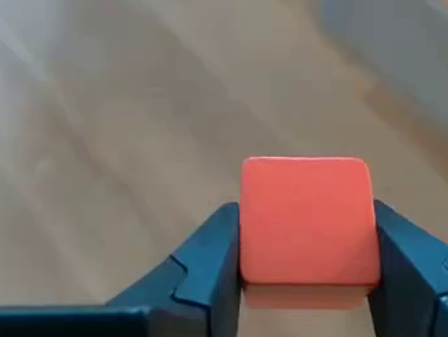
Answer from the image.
Q: From this photo, how wide is the orange block @ x=308, y=253?
A. 0.040 m
B. 0.057 m
C. 0.029 m
A: C
Q: How far away from the viewer does the orange block @ x=308, y=253 sit?
A. 0.058 m
B. 0.087 m
C. 0.196 m
D. 0.131 m
A: B
